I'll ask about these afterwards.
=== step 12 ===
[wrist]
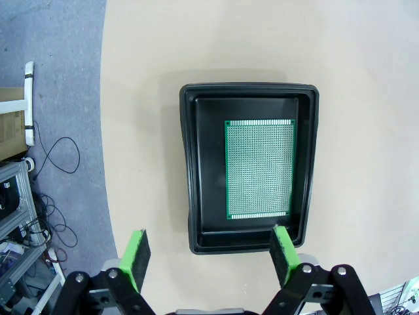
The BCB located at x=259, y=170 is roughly 79 mm across.
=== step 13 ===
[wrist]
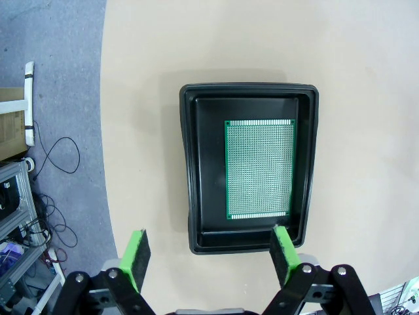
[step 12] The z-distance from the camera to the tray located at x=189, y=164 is 231 mm.
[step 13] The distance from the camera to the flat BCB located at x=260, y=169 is 264 mm.
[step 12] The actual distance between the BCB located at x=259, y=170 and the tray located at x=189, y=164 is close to 84 mm.
